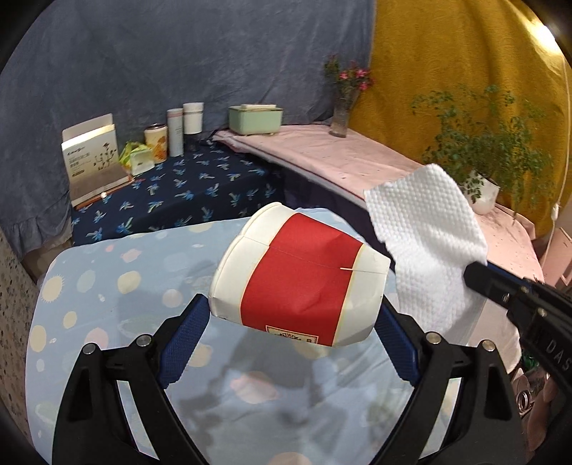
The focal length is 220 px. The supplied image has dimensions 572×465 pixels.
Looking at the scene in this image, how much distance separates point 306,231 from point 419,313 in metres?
0.094

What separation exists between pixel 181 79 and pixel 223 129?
1.008 feet

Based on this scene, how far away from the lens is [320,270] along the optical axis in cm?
10.7

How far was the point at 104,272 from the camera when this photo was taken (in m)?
0.275

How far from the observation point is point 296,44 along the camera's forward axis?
2.436 ft

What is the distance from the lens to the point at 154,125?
63.5cm

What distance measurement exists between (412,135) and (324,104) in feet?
1.691

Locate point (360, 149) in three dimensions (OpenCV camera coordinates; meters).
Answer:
(0.328, -0.363, 0.886)

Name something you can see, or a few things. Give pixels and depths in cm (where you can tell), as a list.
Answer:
- dark blue patterned table [186,193]: 54.1 cm
- light blue table [107,286]: 25.6 cm
- booklet [95,161]
- crushed red-and-white paper cup [300,279]: 10.6 cm

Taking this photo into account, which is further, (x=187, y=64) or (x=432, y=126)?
(x=432, y=126)

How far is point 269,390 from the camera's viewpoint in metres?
0.194

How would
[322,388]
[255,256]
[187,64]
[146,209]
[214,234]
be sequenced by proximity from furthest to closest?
[187,64] → [146,209] → [214,234] → [322,388] → [255,256]

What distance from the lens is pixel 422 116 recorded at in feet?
2.605

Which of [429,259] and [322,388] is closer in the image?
[429,259]

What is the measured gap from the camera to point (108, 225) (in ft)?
1.291

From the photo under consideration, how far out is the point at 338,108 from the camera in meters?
0.974

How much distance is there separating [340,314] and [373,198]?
0.100 m

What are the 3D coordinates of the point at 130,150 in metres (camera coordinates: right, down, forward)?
(-0.549, -0.285, 0.591)
